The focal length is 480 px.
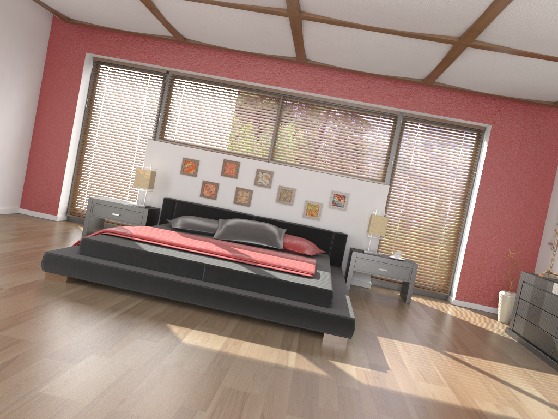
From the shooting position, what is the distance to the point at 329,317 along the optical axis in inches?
125

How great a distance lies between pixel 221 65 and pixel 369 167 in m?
2.16

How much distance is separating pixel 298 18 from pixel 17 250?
3.05 meters

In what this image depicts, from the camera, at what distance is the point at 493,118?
5.50m

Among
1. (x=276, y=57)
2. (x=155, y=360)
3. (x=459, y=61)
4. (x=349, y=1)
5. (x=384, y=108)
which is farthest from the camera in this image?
(x=384, y=108)

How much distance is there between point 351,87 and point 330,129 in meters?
0.55

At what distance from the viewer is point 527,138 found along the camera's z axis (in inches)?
216

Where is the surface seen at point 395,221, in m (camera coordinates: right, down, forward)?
(1.40, 0.15, 5.81)

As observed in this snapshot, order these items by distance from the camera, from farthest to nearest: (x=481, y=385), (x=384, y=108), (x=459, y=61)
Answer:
(x=384, y=108)
(x=459, y=61)
(x=481, y=385)

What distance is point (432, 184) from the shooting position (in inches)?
227

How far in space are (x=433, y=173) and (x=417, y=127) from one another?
1.93 ft

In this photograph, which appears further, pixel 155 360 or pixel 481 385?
pixel 481 385

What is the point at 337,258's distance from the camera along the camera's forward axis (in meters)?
5.42

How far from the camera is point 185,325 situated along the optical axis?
293 cm

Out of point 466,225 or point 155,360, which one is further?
point 466,225

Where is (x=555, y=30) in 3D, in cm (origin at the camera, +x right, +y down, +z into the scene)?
(186, -120, 325)

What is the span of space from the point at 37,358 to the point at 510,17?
3.46 meters

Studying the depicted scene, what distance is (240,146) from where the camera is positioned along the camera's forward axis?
597cm

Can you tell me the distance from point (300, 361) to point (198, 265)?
108cm

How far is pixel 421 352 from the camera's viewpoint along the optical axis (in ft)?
11.0

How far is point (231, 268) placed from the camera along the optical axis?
3404 mm

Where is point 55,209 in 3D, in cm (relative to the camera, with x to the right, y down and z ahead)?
(-278, 0, 600)

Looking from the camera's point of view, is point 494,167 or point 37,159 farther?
point 37,159
